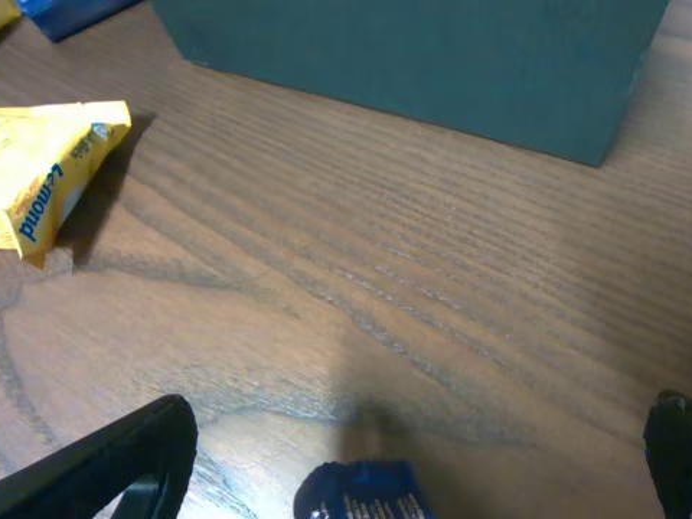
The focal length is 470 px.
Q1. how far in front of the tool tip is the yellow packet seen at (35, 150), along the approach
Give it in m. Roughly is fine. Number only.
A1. 0.10

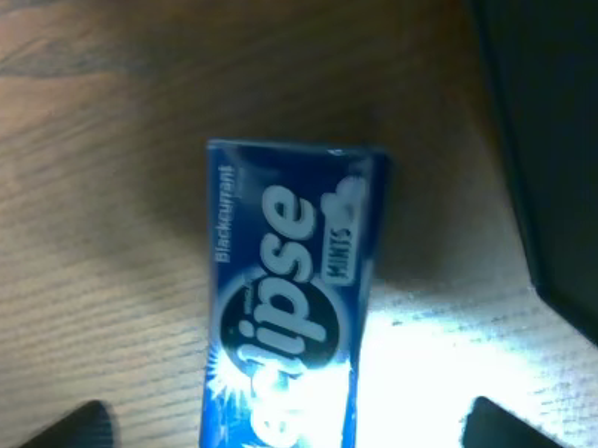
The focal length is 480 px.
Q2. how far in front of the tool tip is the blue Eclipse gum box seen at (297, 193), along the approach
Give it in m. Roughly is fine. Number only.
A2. 0.02

